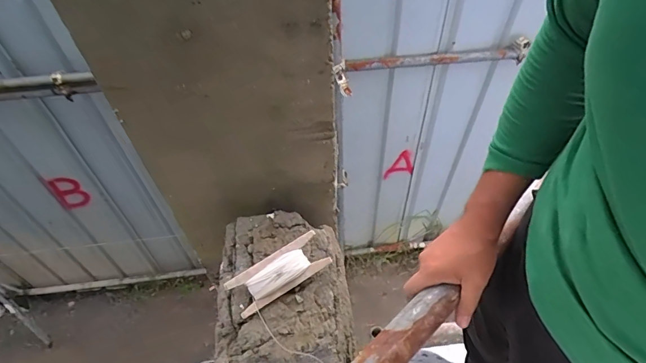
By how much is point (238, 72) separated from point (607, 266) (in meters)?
0.45

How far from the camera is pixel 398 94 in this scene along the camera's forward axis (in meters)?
1.99

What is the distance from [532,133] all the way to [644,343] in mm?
251

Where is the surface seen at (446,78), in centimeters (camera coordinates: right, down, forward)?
(59.7, -49.6, 197.0)

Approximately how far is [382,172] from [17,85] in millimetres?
1864

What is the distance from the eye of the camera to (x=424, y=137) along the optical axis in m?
2.27

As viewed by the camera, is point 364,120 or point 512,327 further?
point 364,120

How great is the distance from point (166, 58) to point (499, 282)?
1.777ft

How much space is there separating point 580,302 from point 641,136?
0.18m

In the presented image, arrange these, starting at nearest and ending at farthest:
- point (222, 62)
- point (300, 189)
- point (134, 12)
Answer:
1. point (134, 12)
2. point (222, 62)
3. point (300, 189)

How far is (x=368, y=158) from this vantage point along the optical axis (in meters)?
2.29

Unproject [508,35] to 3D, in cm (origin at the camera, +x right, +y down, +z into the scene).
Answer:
(77.8, -61.0, 171.0)

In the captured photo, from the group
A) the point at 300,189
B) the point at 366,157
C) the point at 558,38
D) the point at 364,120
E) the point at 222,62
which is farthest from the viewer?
the point at 366,157

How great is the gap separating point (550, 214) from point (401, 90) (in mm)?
1642

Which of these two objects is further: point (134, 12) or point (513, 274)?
point (513, 274)

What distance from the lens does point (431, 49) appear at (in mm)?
1731

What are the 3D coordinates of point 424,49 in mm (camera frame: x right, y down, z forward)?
(428, -559, 1725)

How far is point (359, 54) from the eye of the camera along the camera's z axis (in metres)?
1.69

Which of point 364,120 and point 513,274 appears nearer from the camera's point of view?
point 513,274

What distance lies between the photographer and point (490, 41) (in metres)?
1.72

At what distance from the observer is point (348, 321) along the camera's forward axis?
1.926ft

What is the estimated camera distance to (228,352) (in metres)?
0.55

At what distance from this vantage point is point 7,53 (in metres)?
1.82
